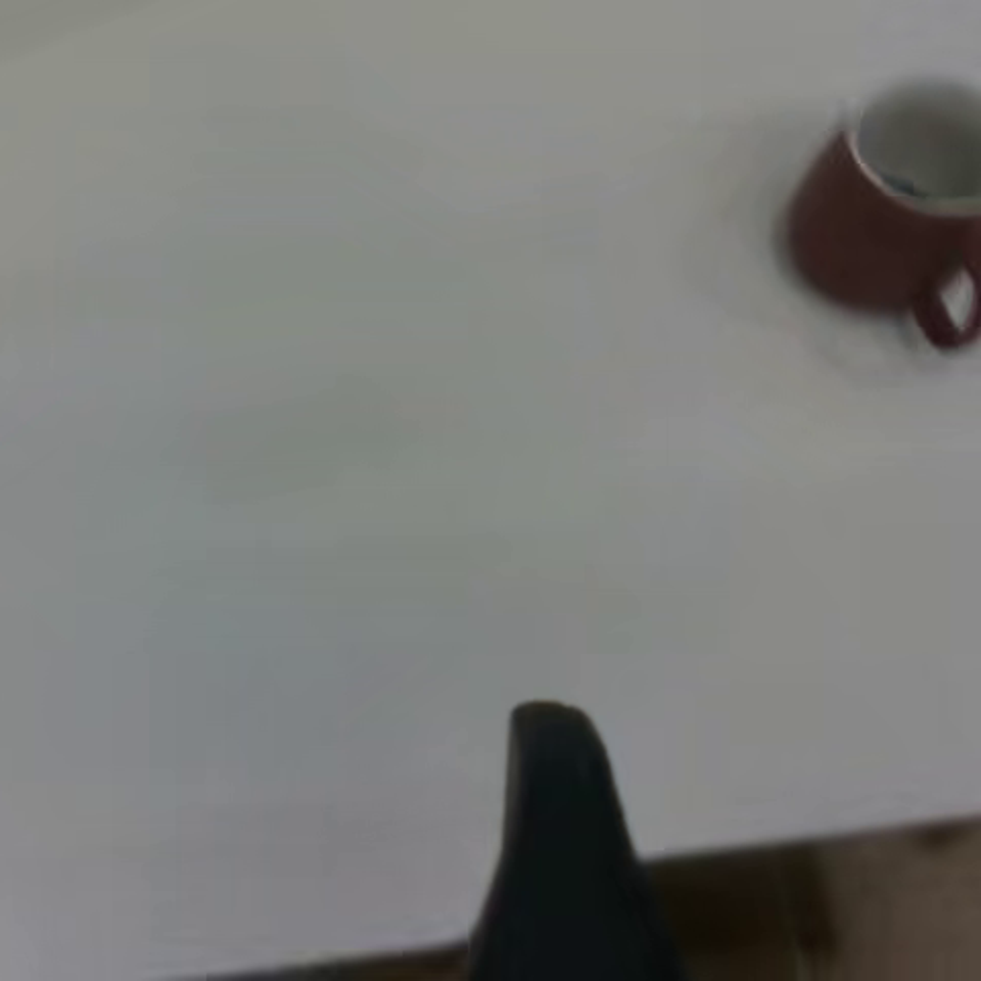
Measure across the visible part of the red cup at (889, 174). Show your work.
True span ≈ 10.3 cm
Endpoints: (889, 92), (889, 311)
Span in pixels = 311 - 92 = 219 px
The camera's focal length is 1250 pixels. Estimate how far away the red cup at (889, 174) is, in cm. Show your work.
Distance = focal length × true span / span in pixels = 1250 × 10.3 / 219 = 58.8 cm
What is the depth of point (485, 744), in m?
0.116
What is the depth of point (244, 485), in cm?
61.9
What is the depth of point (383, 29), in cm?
71.6
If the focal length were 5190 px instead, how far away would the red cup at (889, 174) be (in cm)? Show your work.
Distance = focal length × true span / span in pixels = 5190 × 10.3 / 219 = 244.1 cm
